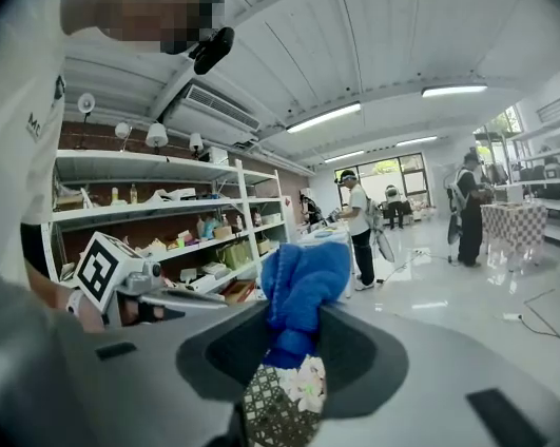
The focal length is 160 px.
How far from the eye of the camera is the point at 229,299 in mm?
1775

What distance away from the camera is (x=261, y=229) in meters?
2.36

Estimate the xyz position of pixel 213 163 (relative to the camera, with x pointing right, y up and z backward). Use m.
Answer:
(-0.778, 0.687, -1.721)

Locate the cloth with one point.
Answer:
(302, 283)

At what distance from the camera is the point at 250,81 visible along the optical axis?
5.440 ft

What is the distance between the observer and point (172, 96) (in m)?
1.34

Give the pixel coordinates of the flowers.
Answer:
(309, 382)

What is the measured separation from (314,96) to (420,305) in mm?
3207

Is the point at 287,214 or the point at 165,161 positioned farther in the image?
the point at 287,214

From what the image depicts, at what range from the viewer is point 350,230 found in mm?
1885

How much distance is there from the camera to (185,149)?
2.05m

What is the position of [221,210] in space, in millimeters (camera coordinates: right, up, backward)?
(-944, 212, -2513)

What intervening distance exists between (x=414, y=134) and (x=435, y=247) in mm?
3108

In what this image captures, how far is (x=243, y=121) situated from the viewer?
2.15 meters

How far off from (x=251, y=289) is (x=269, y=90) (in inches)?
111.96

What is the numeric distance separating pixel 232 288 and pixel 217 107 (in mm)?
2429

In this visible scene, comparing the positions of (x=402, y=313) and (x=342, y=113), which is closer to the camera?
(x=402, y=313)

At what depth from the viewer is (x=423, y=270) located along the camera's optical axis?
1750 mm

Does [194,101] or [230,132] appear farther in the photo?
[230,132]
